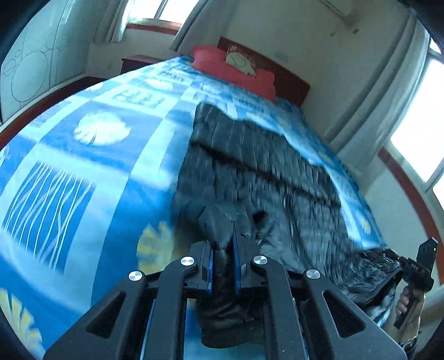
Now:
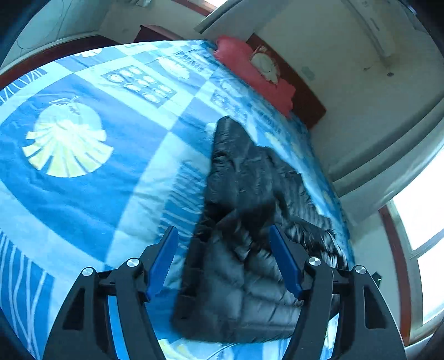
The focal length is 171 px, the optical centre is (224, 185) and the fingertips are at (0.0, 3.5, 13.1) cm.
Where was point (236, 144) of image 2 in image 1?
[209, 115]
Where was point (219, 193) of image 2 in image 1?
[197, 137]
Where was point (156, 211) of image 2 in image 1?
[160, 152]
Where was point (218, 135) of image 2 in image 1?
[196, 113]
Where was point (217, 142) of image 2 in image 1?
[196, 117]
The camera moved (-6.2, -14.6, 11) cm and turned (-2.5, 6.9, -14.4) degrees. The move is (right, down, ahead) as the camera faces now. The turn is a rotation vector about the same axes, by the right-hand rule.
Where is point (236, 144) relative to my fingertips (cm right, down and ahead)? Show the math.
In image 1: (209, 115)
Lens distortion: too large to triangulate
Depth by eye ≈ 30.6 cm
Right of the camera ≈ 2.1 cm
Down from the camera ≈ -7.6 cm
Offset = (right, down, depth) - fingertips = (2.1, -7.6, 30.6) - (0.0, 3.5, 13.1) = (2.1, -11.1, 17.5) cm
Between the fingers? no
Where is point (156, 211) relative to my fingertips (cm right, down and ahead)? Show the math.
In image 1: (160, 152)
Lens distortion: too large to triangulate
Depth by eye ≈ 19.2 cm
Right of the camera ≈ -8.2 cm
Down from the camera ≈ 3.1 cm
Offset = (right, down, depth) - fingertips = (-8.2, 3.1, 19.2) - (0.0, 3.5, 13.1) = (-8.2, -0.4, 6.1) cm
Between the fingers? no
